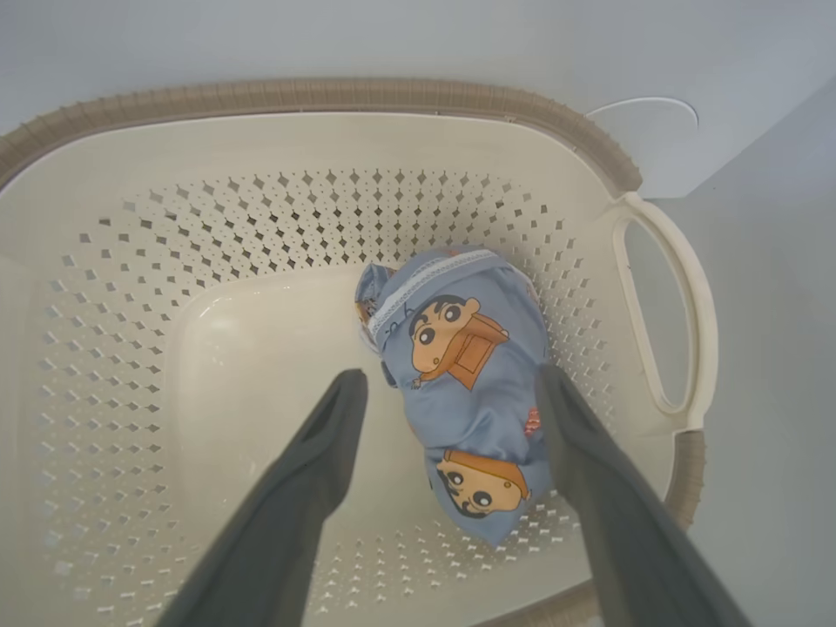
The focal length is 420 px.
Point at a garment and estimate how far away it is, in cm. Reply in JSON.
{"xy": [463, 391], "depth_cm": 21.0}
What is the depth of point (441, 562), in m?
0.201
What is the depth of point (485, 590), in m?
0.173
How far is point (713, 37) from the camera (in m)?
0.187
